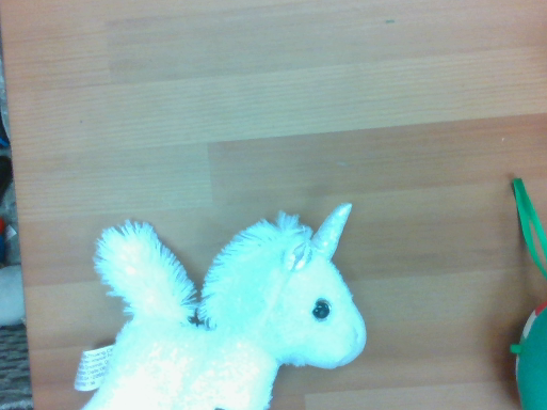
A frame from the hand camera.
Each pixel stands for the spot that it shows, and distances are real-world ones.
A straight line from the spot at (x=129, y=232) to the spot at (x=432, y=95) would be 9 inches long.
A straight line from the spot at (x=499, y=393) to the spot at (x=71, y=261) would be 12 inches long.
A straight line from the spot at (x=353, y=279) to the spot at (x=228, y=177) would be 4 inches long.
